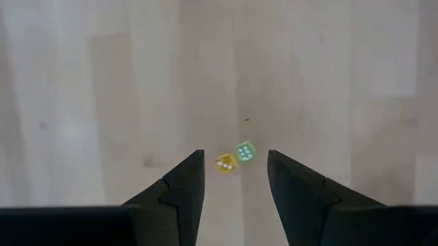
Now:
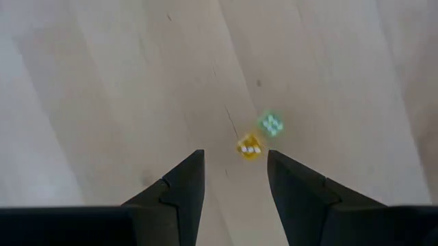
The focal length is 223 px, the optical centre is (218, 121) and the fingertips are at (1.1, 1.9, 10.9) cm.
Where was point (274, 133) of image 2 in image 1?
[245, 159]
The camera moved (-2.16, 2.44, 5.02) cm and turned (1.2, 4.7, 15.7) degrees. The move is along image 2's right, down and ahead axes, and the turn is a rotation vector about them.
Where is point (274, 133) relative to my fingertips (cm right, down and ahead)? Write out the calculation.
Same point in image 1: (245, 159)
Lens distortion: small
Without the rotation = (245, 159) rotated by (-1.2, -4.7, -15.7) degrees = (237, 157)
Parallax in x = 237 - 274 = -37 px
Pixels from centre = 237 - 218 = 19 px
Depth = (focal length × move right - pixels from centre × move ahead) / parallax = (223 × (-2.16) - 19 × 5.02) / (-37) = (-481.68 - 95.38) / (-37) = -577.06 / (-37) = 15.6 cm
Right of the camera = (x - centre x) × depth / focal length = (274 - 218) × 15.6 / 223 = 3.9 cm
Down from the camera = (y - centre y) × depth / focal length = (133 - 121) × 15.6 / 223 = 0.8 cm
Offset = (right, down, depth) - fingertips = (3.9, 0.8, 15.6) - (1.1, 1.9, 10.9) = (2.8, -1.1, 4.7) cm
Between the fingers? no
